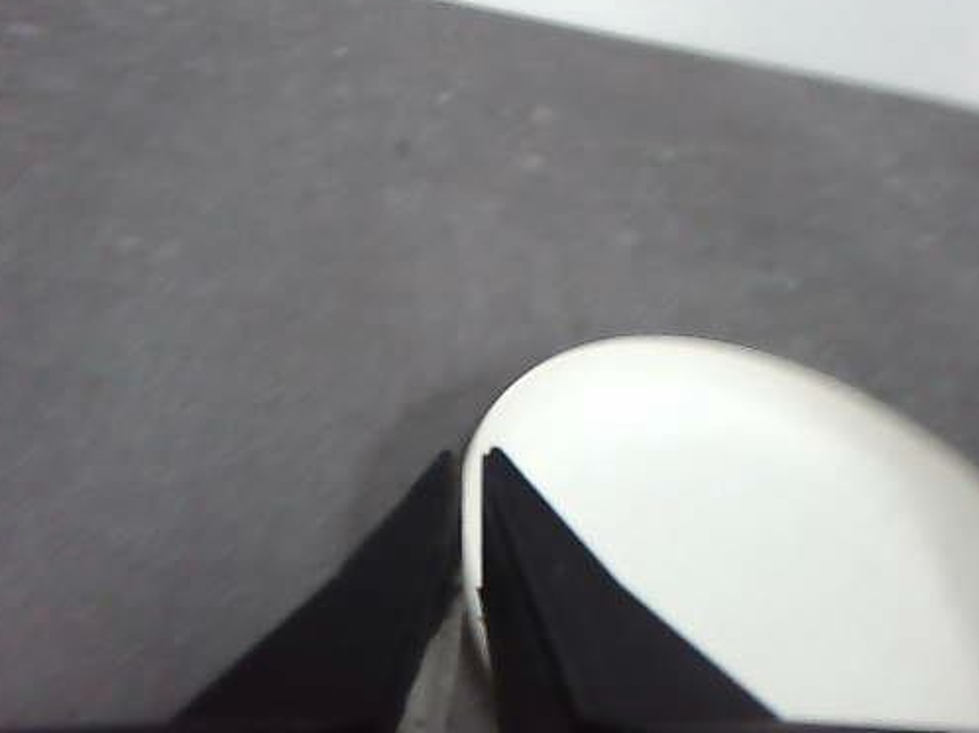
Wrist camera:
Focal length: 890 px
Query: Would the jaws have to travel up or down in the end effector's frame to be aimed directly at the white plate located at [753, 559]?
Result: down
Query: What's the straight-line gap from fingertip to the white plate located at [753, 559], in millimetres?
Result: 208
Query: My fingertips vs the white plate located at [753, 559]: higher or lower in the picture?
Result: higher
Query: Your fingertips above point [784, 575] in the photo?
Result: yes
